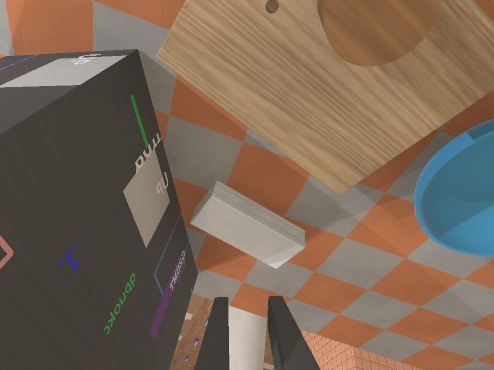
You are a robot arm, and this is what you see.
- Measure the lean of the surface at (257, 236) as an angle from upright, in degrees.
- approx. 90°
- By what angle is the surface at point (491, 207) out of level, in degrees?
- approx. 33°
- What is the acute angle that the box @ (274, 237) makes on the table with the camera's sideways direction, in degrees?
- approx. 33°
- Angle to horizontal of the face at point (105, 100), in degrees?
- approx. 90°
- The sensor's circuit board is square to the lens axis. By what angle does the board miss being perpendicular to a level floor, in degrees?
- approx. 50°
